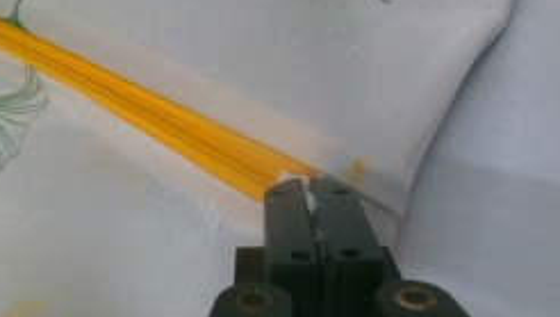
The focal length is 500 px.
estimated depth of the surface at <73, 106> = 7.2 inches
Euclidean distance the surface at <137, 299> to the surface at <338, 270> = 3.4 inches
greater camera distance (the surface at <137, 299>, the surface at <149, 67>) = the surface at <149, 67>
